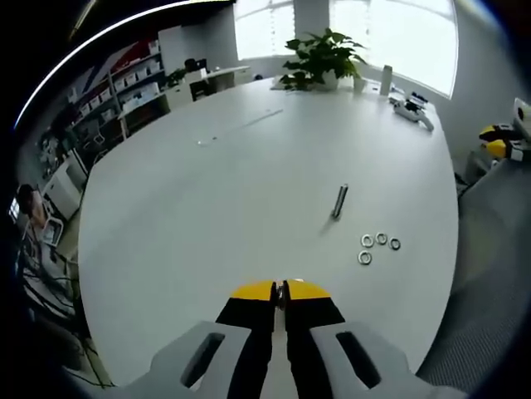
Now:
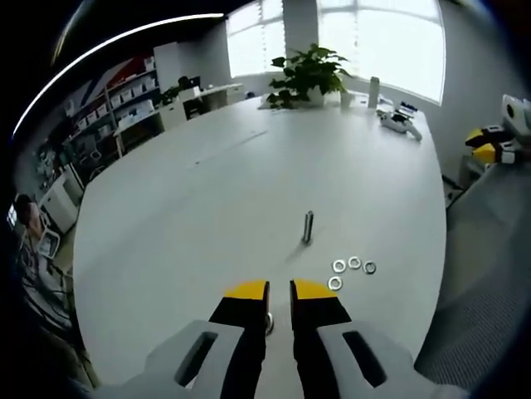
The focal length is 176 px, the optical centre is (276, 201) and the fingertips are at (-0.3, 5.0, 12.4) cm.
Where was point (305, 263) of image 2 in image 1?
[334, 238]
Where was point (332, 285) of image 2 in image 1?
[362, 259]
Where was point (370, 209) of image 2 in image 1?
[390, 190]
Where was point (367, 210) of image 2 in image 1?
[388, 190]
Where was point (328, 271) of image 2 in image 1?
[357, 246]
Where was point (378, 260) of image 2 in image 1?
[401, 237]
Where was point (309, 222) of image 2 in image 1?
[343, 195]
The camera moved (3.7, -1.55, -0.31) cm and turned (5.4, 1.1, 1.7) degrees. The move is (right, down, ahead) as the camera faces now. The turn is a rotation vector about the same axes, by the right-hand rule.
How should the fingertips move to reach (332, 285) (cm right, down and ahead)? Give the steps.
In image 1: (362, 259)
Lens distortion: too large to triangulate
Estimated depth ≈ 19.3 cm
Right of the camera ≈ 7.0 cm
Down from the camera ≈ 10.4 cm
From the fingertips = (right, down, depth) - fingertips = (7.0, 10.4, 19.3) - (-0.3, 5.0, 12.4) = (7.3, 5.4, 6.9) cm
Between the fingers? no
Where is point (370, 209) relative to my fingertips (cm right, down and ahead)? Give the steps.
In image 1: (390, 190)
Lens distortion: too large to triangulate
Estimated depth ≈ 27.8 cm
Right of the camera ≈ 16.7 cm
Down from the camera ≈ 1.4 cm
From the fingertips = (right, down, depth) - fingertips = (16.7, 1.4, 27.8) - (-0.3, 5.0, 12.4) = (17.0, -3.6, 15.4) cm
Between the fingers? no
